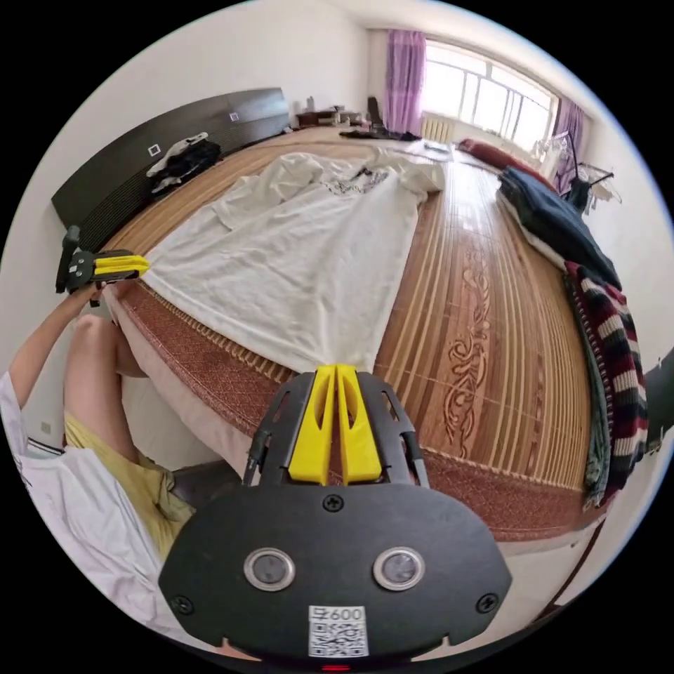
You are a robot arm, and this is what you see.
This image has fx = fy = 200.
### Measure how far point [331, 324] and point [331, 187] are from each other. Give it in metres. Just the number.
0.398

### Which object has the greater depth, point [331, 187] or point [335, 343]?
point [331, 187]

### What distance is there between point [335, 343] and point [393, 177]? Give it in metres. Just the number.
0.516

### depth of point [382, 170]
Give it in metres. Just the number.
0.435

